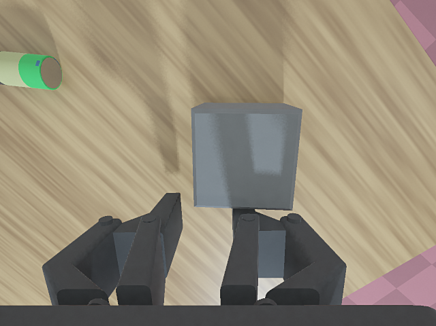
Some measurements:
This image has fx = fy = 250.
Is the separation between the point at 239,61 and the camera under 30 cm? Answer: Yes
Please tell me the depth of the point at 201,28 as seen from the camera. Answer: Approximately 10.6 cm
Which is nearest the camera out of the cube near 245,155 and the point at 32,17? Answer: The cube near 245,155
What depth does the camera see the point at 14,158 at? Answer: Approximately 13.1 cm
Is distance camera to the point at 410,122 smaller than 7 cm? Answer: No
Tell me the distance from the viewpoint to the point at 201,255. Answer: Approximately 13.9 cm
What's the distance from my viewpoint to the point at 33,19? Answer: Approximately 11.0 cm
